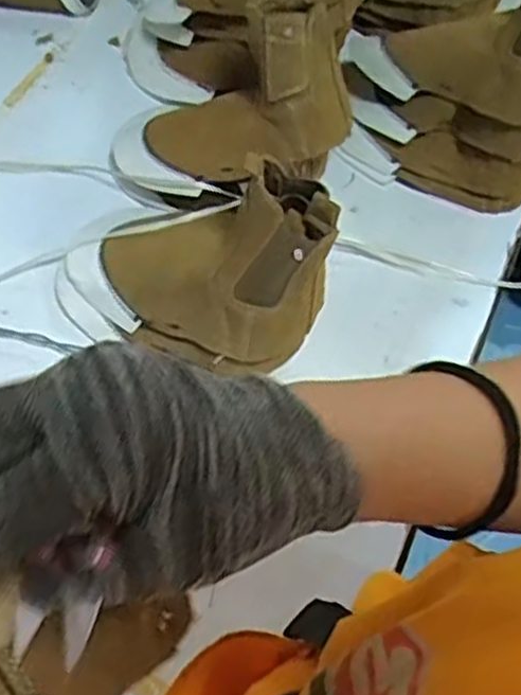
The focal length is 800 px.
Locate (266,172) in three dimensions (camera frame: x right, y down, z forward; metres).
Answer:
(0.004, -0.147, 0.673)

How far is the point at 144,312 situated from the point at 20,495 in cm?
53.0

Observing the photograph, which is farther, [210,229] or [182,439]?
[210,229]

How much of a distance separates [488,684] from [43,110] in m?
0.840

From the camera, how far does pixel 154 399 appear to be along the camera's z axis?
0.763 feet

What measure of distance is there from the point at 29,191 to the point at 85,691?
2.288ft

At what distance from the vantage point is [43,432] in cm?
22.9

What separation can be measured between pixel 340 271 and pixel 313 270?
0.163 metres

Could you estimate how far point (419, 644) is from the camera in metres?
0.293

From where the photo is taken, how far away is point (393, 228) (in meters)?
0.904

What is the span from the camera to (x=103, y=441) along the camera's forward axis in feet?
0.722

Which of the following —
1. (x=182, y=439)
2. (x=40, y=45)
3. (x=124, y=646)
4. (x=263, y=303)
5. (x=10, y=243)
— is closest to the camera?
(x=182, y=439)

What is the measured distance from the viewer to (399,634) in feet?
1.000

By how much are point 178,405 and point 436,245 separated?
0.723 metres

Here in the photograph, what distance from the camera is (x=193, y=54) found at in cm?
93.1

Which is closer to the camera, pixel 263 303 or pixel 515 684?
pixel 515 684

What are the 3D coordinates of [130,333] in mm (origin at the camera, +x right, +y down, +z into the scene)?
(-121, -13, 732)

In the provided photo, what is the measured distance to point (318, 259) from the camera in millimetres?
654

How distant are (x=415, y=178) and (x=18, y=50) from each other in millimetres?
527

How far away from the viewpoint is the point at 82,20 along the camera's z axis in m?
1.008

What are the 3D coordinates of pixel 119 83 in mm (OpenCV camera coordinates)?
(-174, -324, 967)

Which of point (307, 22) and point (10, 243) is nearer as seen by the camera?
point (307, 22)

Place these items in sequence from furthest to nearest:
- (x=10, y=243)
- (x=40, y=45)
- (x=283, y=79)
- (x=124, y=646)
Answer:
(x=40, y=45) → (x=10, y=243) → (x=283, y=79) → (x=124, y=646)
